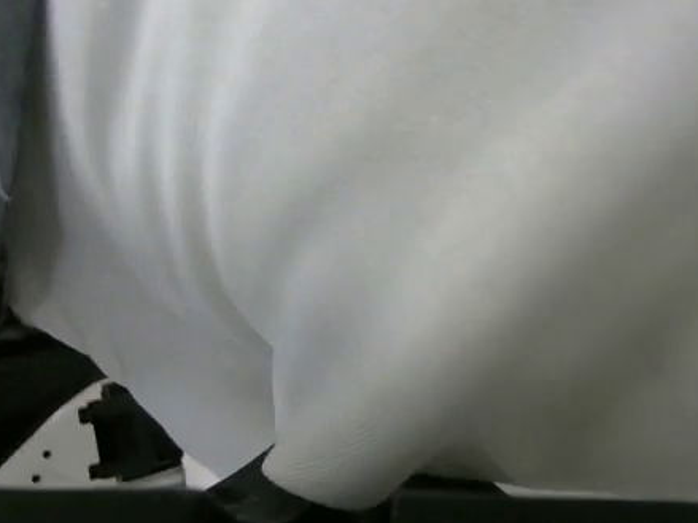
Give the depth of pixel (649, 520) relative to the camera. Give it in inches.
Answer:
Estimated at 1.2 in.
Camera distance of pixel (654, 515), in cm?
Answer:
3.1 cm from the camera.
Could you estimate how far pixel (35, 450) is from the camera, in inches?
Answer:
19.6 in or so.
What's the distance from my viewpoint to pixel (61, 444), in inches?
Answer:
19.9 in or so.
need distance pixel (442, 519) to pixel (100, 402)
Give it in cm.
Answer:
54.3 cm
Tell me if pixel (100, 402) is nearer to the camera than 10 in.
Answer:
No.
